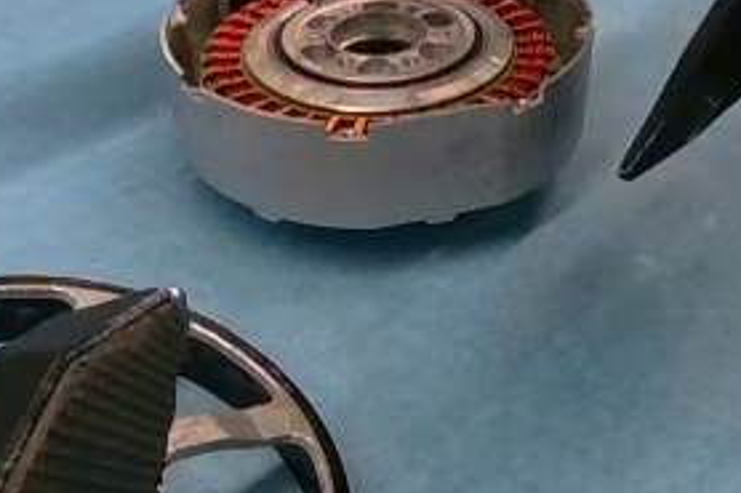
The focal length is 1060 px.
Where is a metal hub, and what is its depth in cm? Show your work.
Pixel: (374, 51)
Edges: (243, 50), (513, 50)
Span in pixels = 513 − 243 = 270 px
Actual span ≈ 6.0 cm
Depth = focal length × actual span ÷ span in pixels = 1060 × 6.0 ÷ 270 = 23.6 cm
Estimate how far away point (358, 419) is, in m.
0.185
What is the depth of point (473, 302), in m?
0.209
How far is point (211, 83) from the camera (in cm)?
22.4
